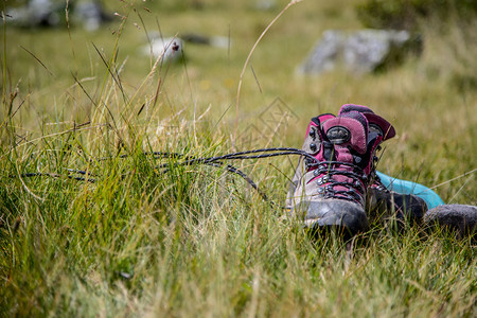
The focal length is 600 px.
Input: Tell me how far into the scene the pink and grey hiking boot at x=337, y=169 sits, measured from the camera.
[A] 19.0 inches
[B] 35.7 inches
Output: [B]
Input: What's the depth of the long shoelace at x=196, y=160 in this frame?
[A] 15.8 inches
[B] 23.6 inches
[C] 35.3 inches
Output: [C]
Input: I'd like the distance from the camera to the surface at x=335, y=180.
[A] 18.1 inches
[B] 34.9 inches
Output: [B]
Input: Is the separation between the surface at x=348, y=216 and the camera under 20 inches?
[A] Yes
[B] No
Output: [B]
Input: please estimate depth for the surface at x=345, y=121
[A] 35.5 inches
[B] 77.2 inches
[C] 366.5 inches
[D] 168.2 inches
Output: [A]
